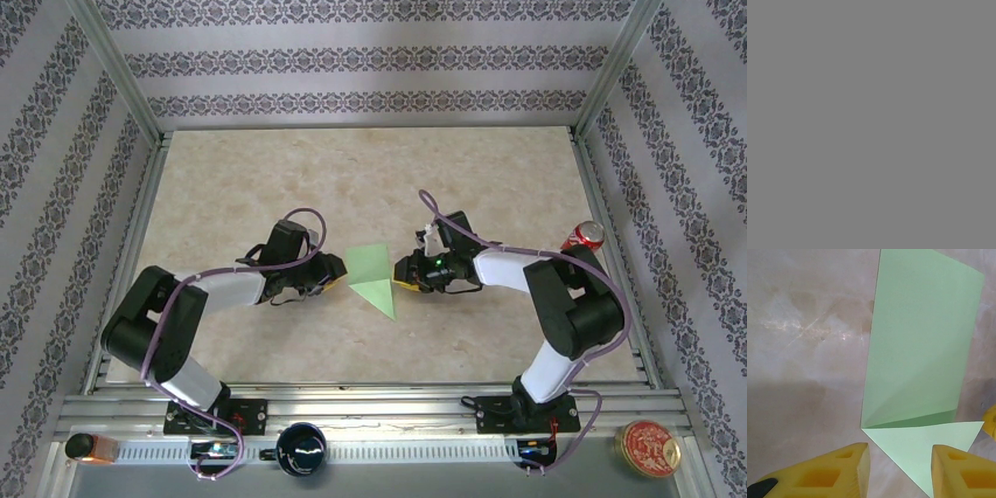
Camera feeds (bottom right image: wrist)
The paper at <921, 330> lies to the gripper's right.
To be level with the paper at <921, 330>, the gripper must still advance 0.07 metres.
